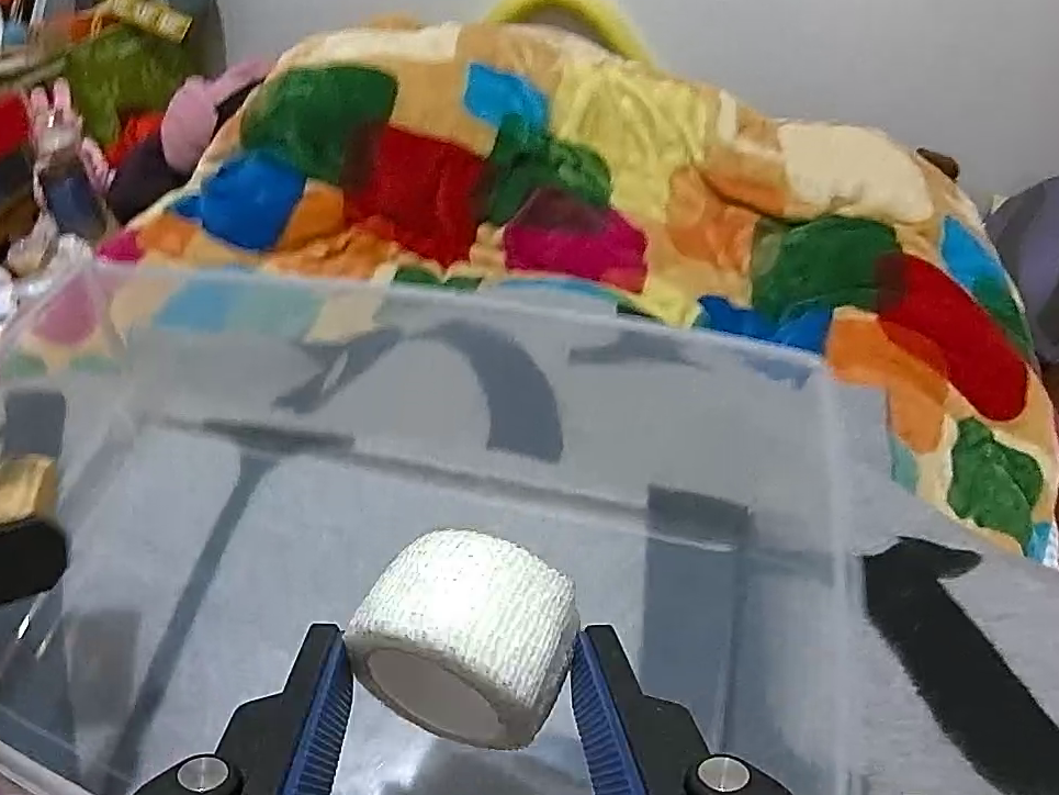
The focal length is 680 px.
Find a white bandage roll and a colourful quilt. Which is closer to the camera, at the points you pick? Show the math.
White bandage roll: pixel (465, 630), depth ≈ 10.4 cm
Colourful quilt: pixel (477, 154), depth ≈ 60.4 cm
Compare the depths: 10.4 < 60.4
Closer to the camera: white bandage roll
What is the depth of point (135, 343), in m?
0.23
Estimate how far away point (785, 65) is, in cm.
117.8
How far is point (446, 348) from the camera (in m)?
0.20
